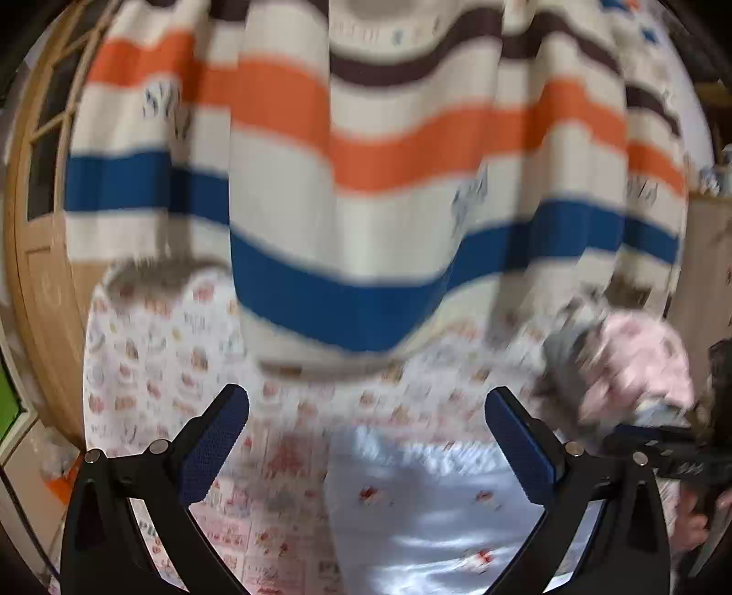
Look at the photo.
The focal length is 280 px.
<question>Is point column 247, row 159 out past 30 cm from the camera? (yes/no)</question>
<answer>no</answer>
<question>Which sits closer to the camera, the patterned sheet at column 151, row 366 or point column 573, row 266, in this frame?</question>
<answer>point column 573, row 266</answer>
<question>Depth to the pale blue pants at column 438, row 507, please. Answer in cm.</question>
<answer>20.7</answer>
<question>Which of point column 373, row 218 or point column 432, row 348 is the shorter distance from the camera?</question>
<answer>point column 373, row 218</answer>
